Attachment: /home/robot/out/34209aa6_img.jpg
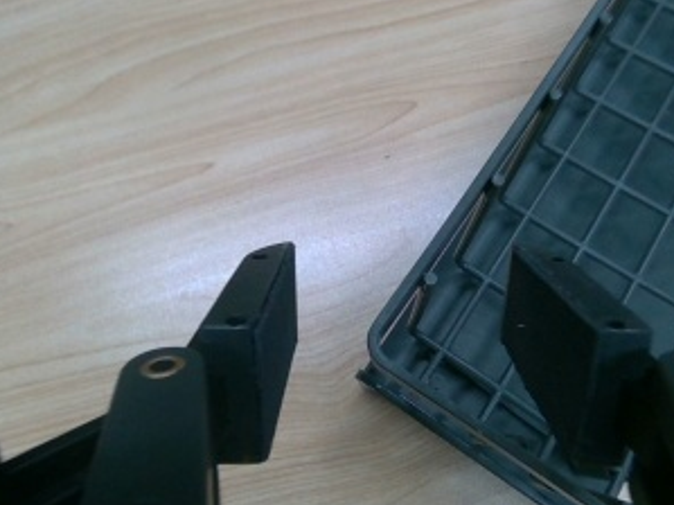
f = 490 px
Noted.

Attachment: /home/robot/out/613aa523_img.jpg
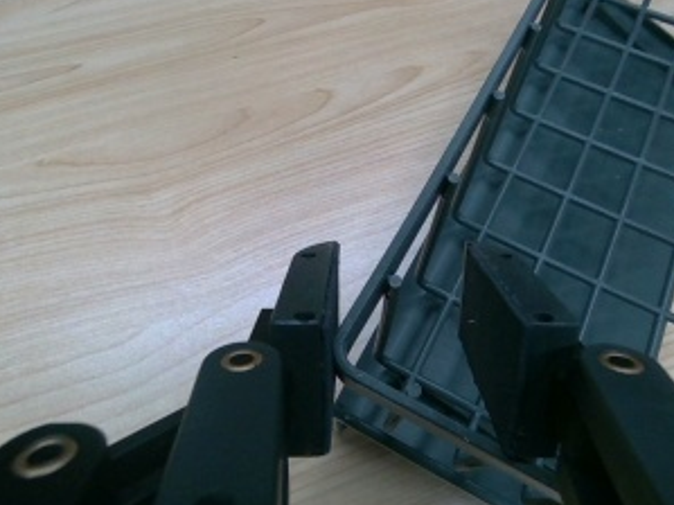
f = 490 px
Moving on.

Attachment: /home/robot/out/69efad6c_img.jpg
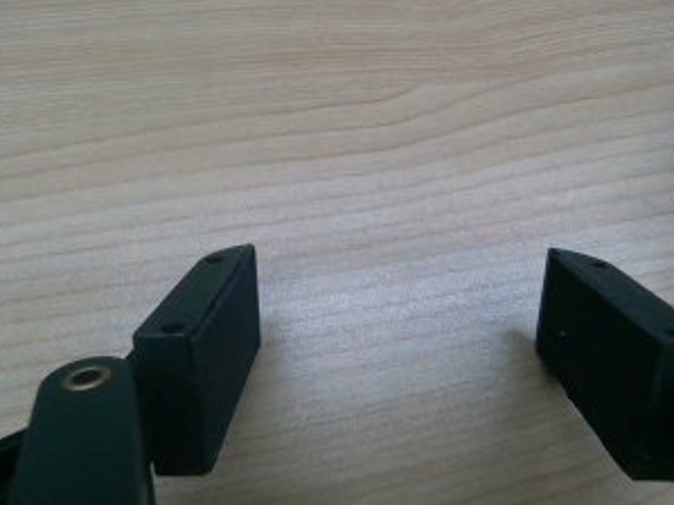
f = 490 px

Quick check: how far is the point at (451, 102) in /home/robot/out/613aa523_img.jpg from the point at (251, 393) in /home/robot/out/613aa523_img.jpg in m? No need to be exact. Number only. 0.21
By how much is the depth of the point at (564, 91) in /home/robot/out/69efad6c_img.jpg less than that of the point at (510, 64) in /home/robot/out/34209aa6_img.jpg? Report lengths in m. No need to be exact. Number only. 0.09
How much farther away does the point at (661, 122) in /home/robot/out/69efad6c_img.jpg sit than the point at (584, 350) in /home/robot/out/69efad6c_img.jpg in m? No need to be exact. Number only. 0.06
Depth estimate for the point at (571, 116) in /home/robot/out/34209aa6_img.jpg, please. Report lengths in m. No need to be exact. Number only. 0.22
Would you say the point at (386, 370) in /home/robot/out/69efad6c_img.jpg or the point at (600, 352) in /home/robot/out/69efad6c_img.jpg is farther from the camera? point at (386, 370) in /home/robot/out/69efad6c_img.jpg
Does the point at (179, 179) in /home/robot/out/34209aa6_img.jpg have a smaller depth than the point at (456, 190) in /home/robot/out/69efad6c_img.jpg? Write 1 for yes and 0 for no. 0
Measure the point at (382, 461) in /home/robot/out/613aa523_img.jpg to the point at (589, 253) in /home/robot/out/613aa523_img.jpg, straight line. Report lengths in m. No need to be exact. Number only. 0.12
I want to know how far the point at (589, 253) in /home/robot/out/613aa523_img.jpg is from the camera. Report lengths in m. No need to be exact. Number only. 0.20
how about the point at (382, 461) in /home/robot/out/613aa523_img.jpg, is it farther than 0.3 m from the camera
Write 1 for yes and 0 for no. 0
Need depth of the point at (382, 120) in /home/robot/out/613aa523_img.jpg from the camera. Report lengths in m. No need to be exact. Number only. 0.24
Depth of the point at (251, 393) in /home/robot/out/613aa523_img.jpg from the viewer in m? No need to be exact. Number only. 0.07
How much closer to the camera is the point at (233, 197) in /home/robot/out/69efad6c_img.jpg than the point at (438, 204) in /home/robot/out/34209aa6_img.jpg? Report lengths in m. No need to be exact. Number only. 0.08
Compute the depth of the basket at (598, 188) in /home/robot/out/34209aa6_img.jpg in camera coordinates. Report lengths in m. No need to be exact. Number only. 0.21
